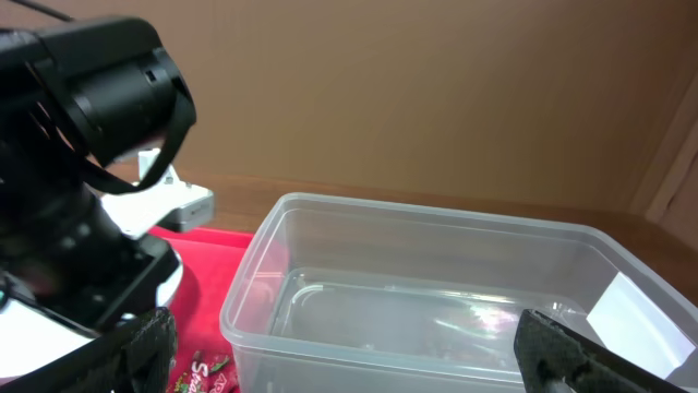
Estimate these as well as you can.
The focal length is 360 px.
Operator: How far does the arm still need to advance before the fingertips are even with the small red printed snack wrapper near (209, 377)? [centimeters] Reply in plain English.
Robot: 10.9 cm along the approach axis.
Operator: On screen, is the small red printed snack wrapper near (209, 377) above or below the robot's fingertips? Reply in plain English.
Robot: The small red printed snack wrapper near (209, 377) appears below the robot's fingertips in the photo.
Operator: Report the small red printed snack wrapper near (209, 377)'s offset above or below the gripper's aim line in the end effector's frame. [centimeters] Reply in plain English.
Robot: Moving 16.1 cm down aligns it.
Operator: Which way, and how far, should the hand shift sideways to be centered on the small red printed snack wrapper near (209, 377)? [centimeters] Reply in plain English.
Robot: Looks like 10.2 cm left.
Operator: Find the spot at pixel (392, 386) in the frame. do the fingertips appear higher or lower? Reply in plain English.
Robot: The fingertips are higher in the frame.
